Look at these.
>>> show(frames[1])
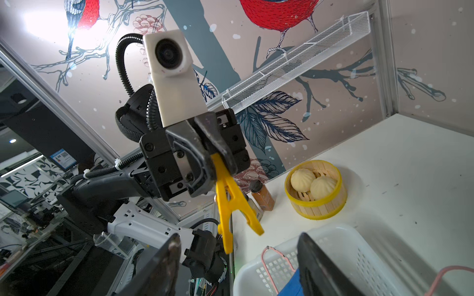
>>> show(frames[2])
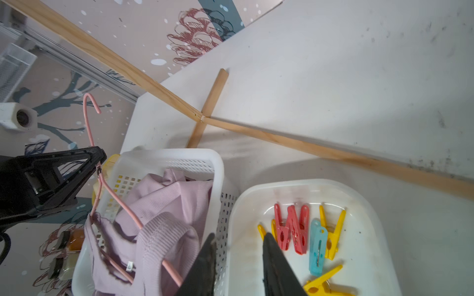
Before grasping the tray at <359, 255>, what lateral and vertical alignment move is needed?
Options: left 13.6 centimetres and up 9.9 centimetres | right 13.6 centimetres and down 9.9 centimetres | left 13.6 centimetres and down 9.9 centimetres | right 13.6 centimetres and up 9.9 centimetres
right 13.6 centimetres and down 9.9 centimetres
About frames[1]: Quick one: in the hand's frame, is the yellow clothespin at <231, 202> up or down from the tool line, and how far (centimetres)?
up 1.4 centimetres
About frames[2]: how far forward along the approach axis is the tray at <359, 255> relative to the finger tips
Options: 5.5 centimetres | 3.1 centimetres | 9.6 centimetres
5.5 centimetres
